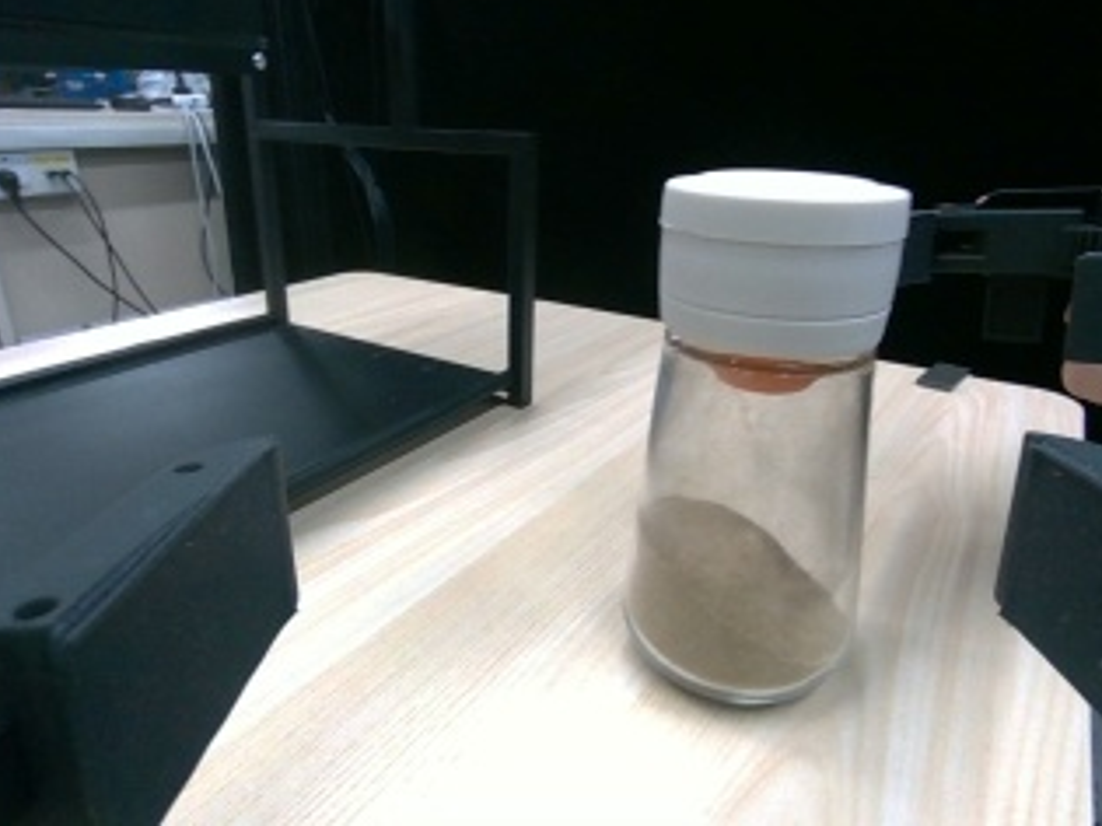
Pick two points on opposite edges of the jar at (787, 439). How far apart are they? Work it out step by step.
Real span: about 5.0 cm
Opposite edges: (654, 422), (865, 450)
Span in pixels = sqrt((865 - 654)^2 + (450 - 422)^2) = 213 px
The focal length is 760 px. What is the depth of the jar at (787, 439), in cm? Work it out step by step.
Depth = focal length * real span / span in pixels = 760 * 5.0 / 213 = 17.8 cm
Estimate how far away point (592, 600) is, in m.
0.251
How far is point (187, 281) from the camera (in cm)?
170.4
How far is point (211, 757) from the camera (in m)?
0.189
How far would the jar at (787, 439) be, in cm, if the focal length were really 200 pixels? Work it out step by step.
Depth = focal length * real span / span in pixels = 200 * 5.0 / 213 = 4.7 cm
